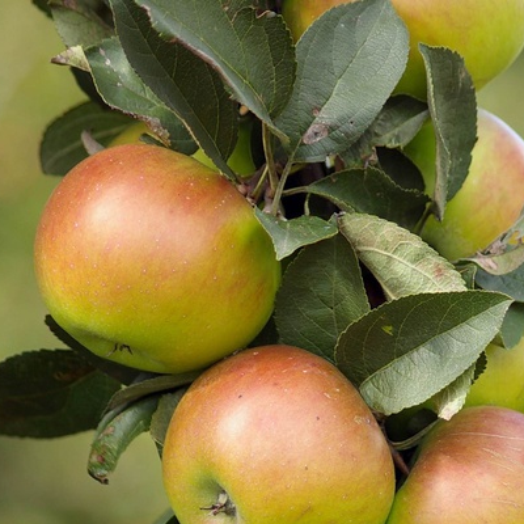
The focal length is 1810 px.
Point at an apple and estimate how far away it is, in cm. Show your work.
Position in the image: (153, 261)
Edges: (49, 199), (263, 322)
Size in pixels = √((263 - 49)² + (322 - 199)²) = 247 px
True size ≈ 7.3 cm
Distance from the camera = focal length · true size / size in pixels = 1810 · 7.3 / 247 = 53.5 cm
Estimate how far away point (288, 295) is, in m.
0.544
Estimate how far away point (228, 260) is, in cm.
53.0
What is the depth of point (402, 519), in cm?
54.3
